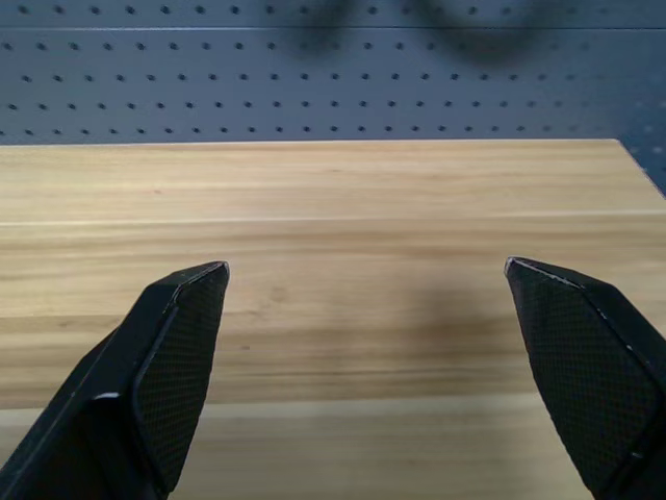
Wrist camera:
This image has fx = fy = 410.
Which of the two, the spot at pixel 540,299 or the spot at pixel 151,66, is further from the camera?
The more distant is the spot at pixel 151,66.
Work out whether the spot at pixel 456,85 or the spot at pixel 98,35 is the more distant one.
The spot at pixel 456,85 is more distant.
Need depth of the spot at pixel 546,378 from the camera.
It's 84 mm away.
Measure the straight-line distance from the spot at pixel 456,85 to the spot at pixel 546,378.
About 313 mm apart.
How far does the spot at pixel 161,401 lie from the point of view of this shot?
Maybe 65 mm.
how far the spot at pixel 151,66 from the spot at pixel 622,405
About 350 mm, straight-line.
